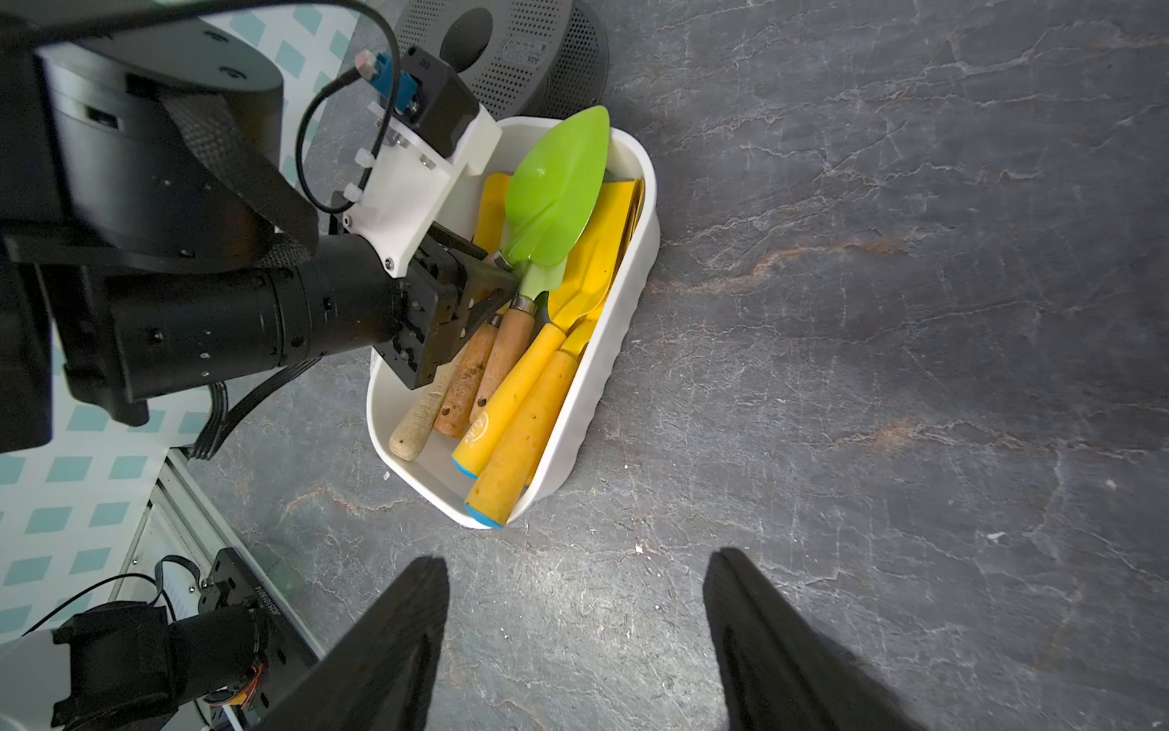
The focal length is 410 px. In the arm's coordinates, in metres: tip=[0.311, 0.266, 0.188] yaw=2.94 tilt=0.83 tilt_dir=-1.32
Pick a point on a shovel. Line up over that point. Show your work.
Shovel: pixel (555, 190)
Spot straight below the gripper: (703, 517)
Offset right in the picture ≈ -0.067 m
Offset up in the picture ≈ 0.187 m
Picture right, in the arm's axes = (cos(yaw), sin(yaw)) = (cos(2.94), sin(2.94)) = (-0.980, 0.200)
Picture up, in the arm's axes = (-sin(yaw), cos(yaw)) = (-0.200, -0.980)
Move = offset right × picture right + offset up × picture up = -0.067 × (-0.980, 0.200) + 0.187 × (-0.200, -0.980) = (0.028, -0.197) m
Goal = tip + move = (0.311, 0.266) + (0.028, -0.197) = (0.339, 0.069) m
Distance to move = √(0.028² + (-0.197)²) = 0.199 m
Already lined up (within 0.02 m)? 0.199 ≥ 0.02, so no
